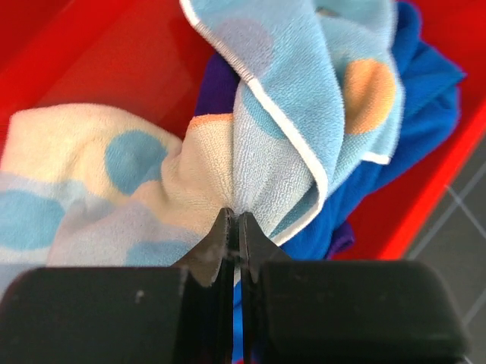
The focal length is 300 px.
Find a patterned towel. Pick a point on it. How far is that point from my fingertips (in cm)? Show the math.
Where the fingertips would meet: at (237, 220), depth ≈ 14.9 cm
Patterned towel: at (102, 189), depth ≈ 19.9 cm
Ahead = object depth - fingertip depth = 19.9 - 14.9 = 5.0 cm
Right of the fingertips ≈ -9.2 cm
Down from the fingertips ≈ -1.4 cm
Distance = √(ahead² + right² + down²) = √(5.0² + (-9.2)² + (-1.4)²) = 10.6 cm
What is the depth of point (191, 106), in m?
0.229
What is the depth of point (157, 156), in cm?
21.0
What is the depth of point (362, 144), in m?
0.158
